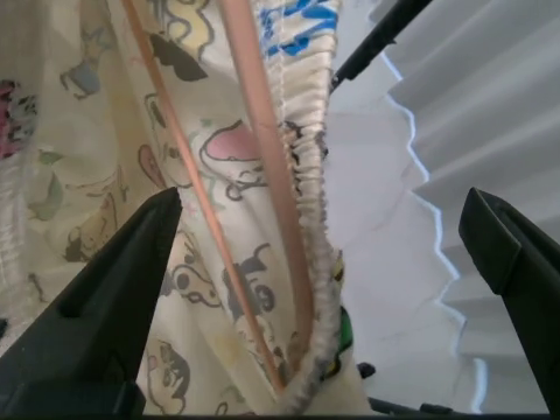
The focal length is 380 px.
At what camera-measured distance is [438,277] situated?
4.427 ft

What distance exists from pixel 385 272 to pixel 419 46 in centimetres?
87.3

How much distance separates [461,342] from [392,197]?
56.4cm

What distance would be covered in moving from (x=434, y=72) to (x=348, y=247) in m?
0.720

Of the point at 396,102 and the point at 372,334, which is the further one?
the point at 396,102

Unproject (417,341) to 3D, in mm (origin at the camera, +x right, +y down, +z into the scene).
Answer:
(467, 447, 1262)

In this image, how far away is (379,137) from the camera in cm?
143.2

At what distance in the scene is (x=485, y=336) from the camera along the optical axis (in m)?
1.219

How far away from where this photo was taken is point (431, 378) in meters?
1.244

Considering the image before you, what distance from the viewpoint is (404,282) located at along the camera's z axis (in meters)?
1.300

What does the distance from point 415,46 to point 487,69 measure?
331 mm

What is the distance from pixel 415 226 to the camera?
137.8 cm

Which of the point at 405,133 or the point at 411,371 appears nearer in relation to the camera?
the point at 411,371

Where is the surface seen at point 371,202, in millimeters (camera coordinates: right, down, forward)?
(328, -28, 1339)

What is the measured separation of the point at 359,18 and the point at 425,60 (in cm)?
37.9

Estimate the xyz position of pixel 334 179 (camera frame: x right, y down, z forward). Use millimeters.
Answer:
(188, -107, 1296)

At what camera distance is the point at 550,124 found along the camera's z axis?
102.4 cm

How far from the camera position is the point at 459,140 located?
4.268 ft

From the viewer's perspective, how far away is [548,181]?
104.2cm

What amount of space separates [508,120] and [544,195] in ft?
0.846
